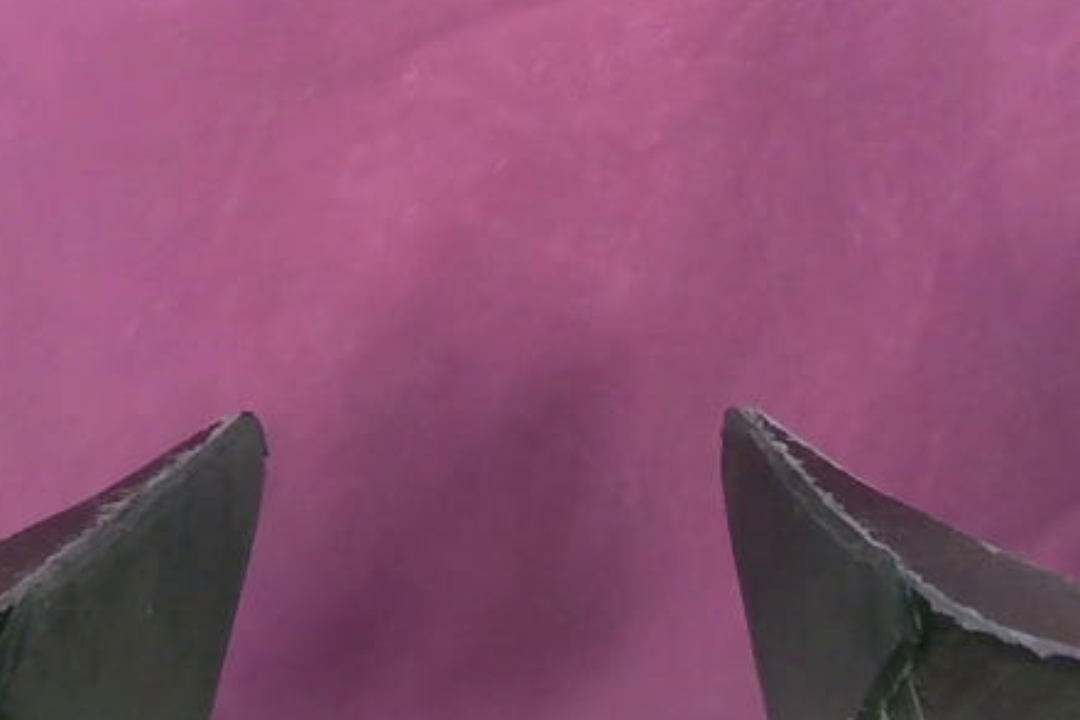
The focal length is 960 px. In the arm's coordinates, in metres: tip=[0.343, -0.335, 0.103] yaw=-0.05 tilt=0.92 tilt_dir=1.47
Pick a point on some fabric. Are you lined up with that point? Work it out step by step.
Fabric: at (486, 79)
Going straight down, the gripper lands at: (484, 394)
Offset right in the picture ≈ -0.001 m
Offset up in the picture ≈ 0.077 m
Picture right, in the arm's axes = (cos(yaw), sin(yaw)) = (cos(-0.05), sin(-0.05)) = (0.999, -0.050)
Picture up, in the arm's axes = (-sin(yaw), cos(yaw)) = (0.050, 0.999)
Move = offset right * picture right + offset up * picture up = -0.001 * (0.999, -0.050) + 0.077 * (0.050, 0.999) = (0.003, 0.077) m
New position = tip + move = (0.343, -0.335) + (0.003, 0.077) = (0.346, -0.258) m
Distance to move = sqrt(0.003^2 + 0.077^2) = 0.077 m
Lined up (within 0.02 m)? 0.077 >= 0.02, so no
